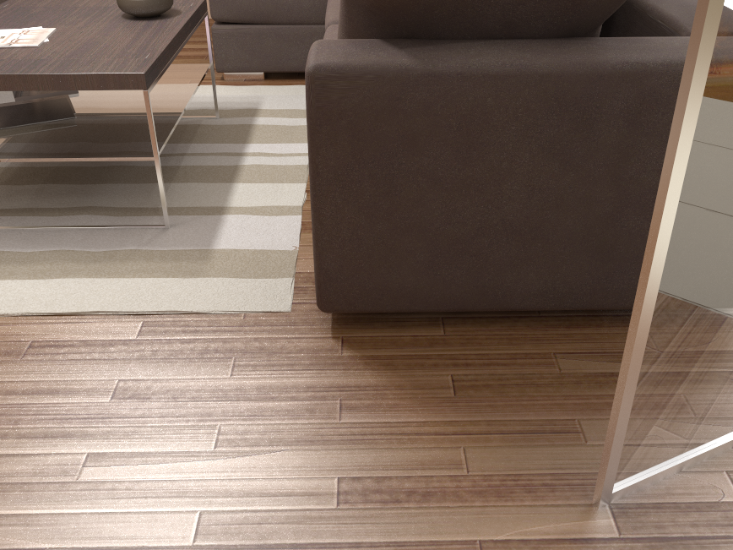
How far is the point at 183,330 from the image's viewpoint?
212cm

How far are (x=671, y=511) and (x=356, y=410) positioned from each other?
2.40 feet

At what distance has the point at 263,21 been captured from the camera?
3.88 meters

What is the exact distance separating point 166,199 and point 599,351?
1.66m

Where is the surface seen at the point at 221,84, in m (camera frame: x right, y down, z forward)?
(-0.78, -1.02, 4.01)

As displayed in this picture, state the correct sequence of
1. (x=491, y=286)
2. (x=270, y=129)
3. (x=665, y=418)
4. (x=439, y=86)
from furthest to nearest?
(x=270, y=129) > (x=491, y=286) > (x=439, y=86) > (x=665, y=418)

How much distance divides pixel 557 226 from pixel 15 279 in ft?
5.40

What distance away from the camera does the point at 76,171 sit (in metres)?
3.02

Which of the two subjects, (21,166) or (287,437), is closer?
(287,437)

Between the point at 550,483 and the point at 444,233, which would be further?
the point at 444,233

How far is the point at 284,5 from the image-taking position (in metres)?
3.82

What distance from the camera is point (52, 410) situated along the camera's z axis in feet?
6.07

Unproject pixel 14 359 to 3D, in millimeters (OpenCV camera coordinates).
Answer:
(-941, 226, 2020)

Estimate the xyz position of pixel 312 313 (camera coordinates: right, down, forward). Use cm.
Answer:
(-16, 11, 219)

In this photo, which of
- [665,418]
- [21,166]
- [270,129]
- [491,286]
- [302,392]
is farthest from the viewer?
[270,129]

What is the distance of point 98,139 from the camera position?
2628 mm

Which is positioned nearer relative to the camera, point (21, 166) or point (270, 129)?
point (21, 166)

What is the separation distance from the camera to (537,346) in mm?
2047

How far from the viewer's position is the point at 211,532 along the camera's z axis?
154cm

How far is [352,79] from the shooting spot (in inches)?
68.0

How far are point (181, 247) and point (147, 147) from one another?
1.24 feet

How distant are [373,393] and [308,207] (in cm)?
106

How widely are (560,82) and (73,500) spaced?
1.43 meters
